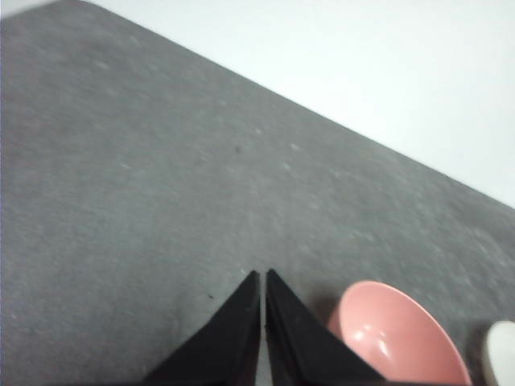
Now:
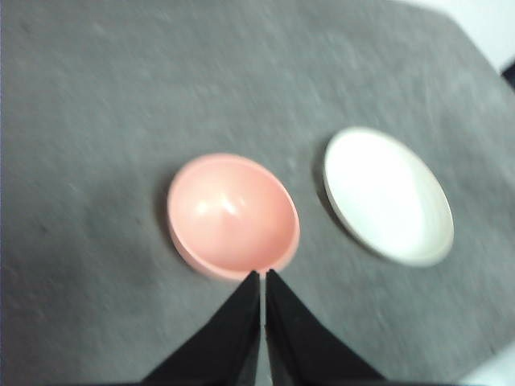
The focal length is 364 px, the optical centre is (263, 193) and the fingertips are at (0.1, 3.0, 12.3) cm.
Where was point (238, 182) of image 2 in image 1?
[399, 319]
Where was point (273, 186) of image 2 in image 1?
[435, 330]
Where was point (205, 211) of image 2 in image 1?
[357, 338]
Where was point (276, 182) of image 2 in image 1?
[439, 328]
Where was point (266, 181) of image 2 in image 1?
[428, 323]
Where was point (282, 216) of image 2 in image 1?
[445, 367]
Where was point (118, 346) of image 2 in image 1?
out of view
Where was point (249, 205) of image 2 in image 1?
[405, 347]
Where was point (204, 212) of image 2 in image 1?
[358, 339]
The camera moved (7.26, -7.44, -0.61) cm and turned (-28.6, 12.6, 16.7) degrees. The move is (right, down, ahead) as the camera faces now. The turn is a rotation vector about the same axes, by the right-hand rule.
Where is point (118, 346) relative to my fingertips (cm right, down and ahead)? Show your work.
Match in image 1: out of view, so can't triangulate
Estimated depth ~ 27.6 cm
Right of the camera = (x - centre x) * depth / focal length = (118 - 263) * 27.6 / 364 = -11.0 cm
Down from the camera = (y - centre y) * depth / focal length = (346 - 193) * 27.6 / 364 = 11.6 cm
From the fingertips = (right, down, depth) - fingertips = (-11.0, 11.6, 27.6) - (0.1, 3.0, 12.3) = (-11.1, 8.6, 15.3) cm
Between the fingers? no
